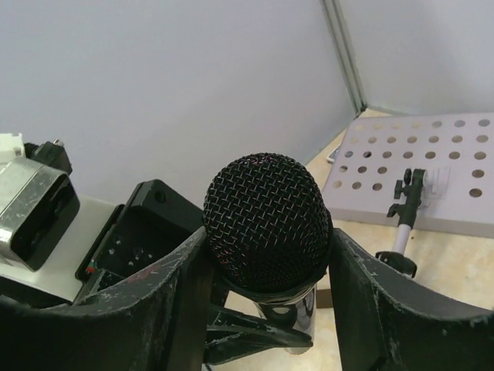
Operator: Ignore everything else; how wide is the microphone? Tell me briefly.
Robot: 4.8 centimeters wide.
Operator: What depth does the camera see the microphone at? Tell me briefly.
Robot: 11.8 centimeters from the camera.
